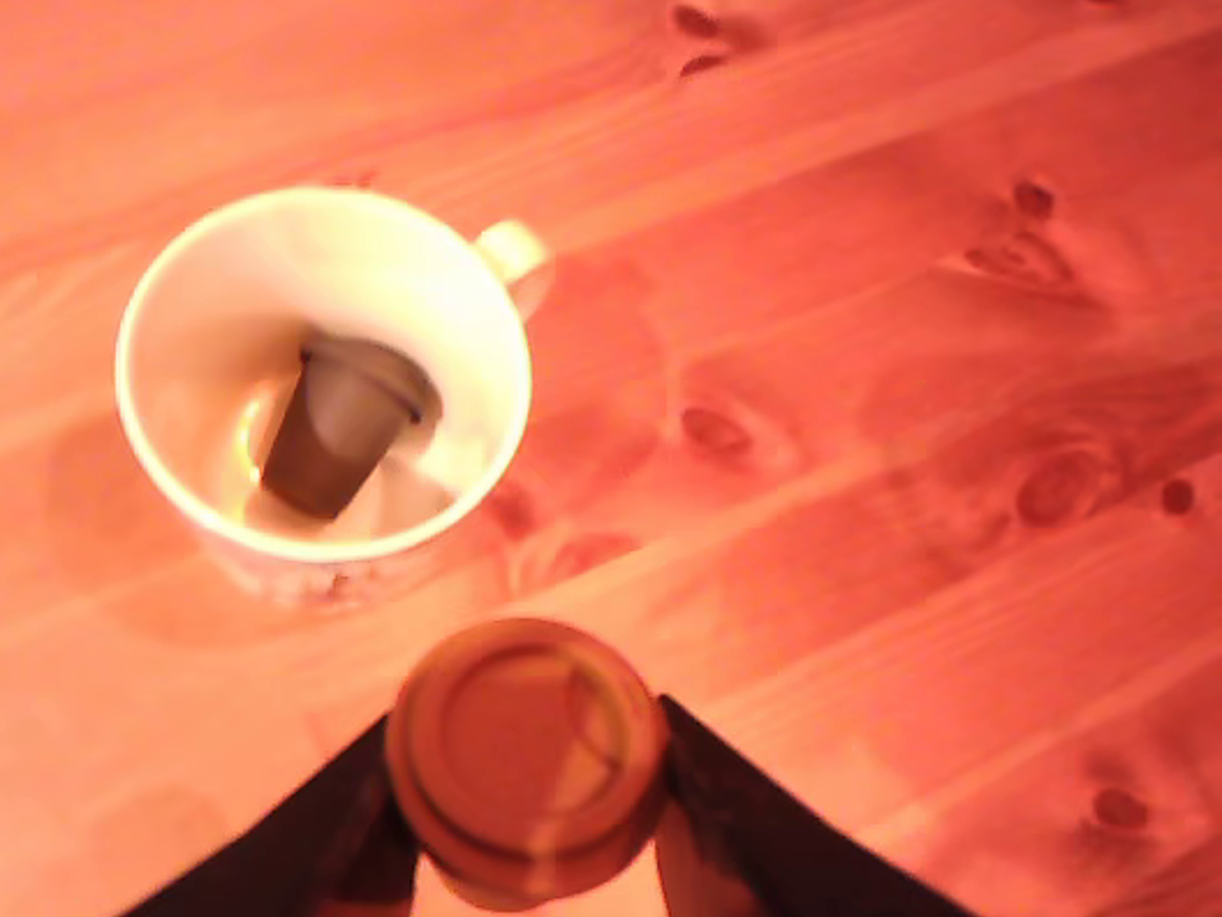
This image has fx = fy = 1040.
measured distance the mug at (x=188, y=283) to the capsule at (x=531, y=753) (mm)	151
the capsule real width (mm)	28
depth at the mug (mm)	221
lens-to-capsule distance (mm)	106
